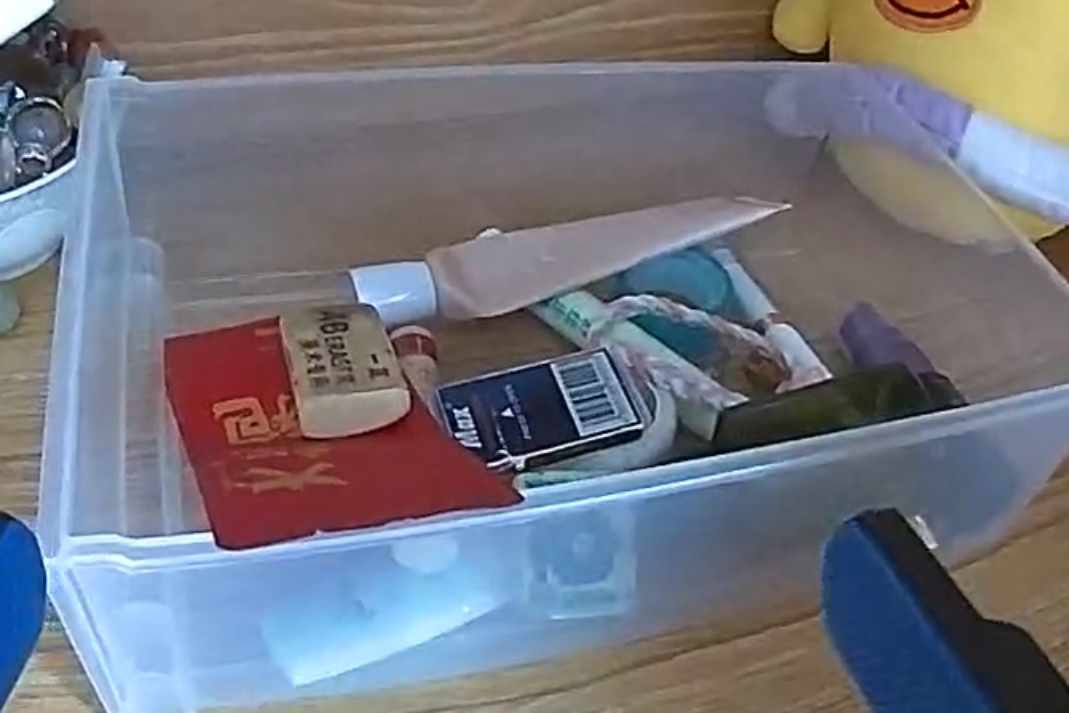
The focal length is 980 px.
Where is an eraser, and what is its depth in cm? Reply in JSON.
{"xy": [348, 370], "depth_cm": 21.3}
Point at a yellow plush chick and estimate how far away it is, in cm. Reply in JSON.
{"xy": [1010, 47], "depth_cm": 29.1}
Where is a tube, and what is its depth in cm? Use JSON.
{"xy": [578, 254], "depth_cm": 30.6}
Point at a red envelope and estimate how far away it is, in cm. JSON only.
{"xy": [323, 474], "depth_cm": 18.1}
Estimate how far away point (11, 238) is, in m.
0.280
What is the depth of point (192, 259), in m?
0.310
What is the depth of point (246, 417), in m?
0.218
